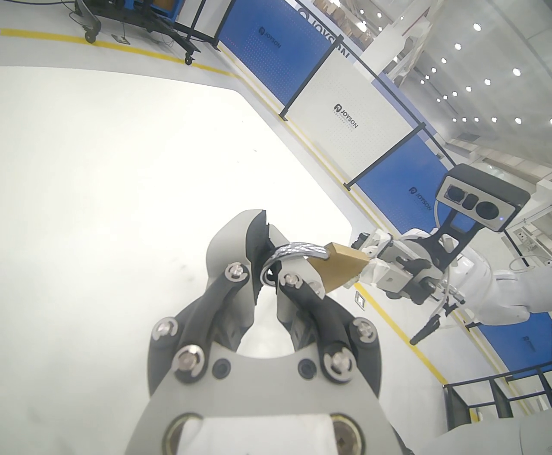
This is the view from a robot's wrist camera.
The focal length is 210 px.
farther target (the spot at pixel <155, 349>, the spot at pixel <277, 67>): the spot at pixel <277, 67>
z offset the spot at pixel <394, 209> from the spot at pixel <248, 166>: 238.0 cm
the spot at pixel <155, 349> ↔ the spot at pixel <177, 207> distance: 24.4 cm
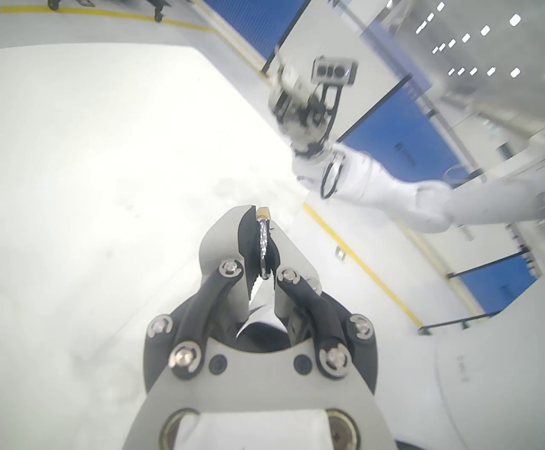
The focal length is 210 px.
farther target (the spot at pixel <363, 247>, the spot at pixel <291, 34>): the spot at pixel <291, 34>
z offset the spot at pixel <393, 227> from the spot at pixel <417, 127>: 48.6 cm
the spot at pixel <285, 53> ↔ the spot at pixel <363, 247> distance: 262.7 cm
